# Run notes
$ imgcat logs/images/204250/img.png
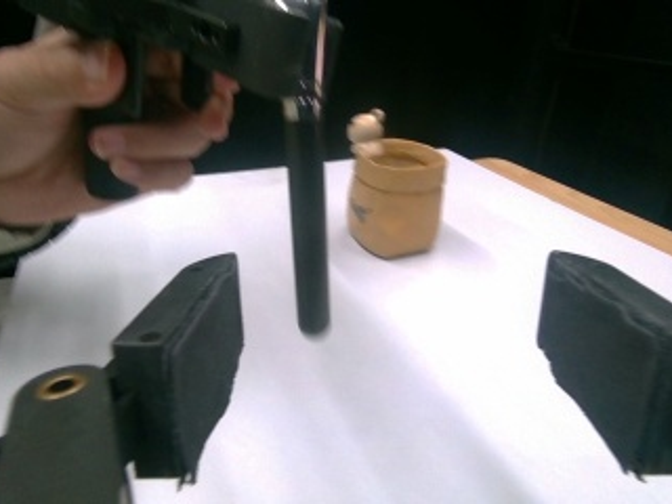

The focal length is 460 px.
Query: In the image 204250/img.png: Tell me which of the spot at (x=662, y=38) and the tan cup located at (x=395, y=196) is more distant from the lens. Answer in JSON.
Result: {"answer": "spot at (x=662, y=38)"}
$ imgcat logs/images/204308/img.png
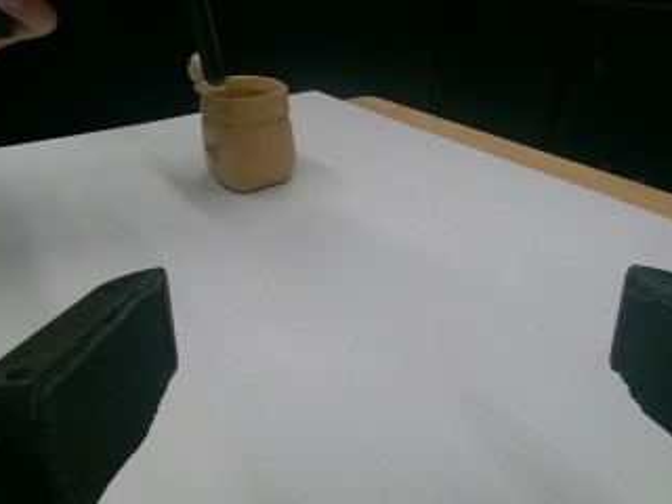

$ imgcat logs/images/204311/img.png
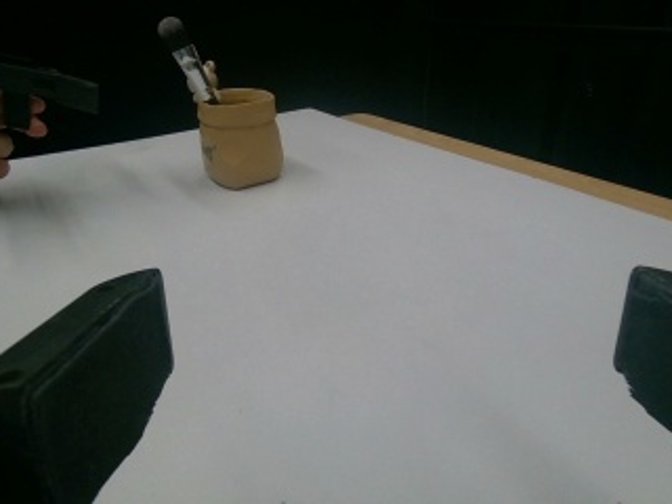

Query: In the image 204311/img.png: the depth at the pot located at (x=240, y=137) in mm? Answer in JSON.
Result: {"answer_mm": 408}
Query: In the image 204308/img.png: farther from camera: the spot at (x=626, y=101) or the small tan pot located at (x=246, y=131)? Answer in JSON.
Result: {"answer": "spot at (x=626, y=101)"}
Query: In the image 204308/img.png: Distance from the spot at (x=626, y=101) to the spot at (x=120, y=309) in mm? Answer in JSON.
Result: {"answer_mm": 1932}
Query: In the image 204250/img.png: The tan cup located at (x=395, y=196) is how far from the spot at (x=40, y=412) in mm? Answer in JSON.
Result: {"answer_mm": 301}
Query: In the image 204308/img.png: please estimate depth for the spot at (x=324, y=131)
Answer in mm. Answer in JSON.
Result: {"answer_mm": 515}
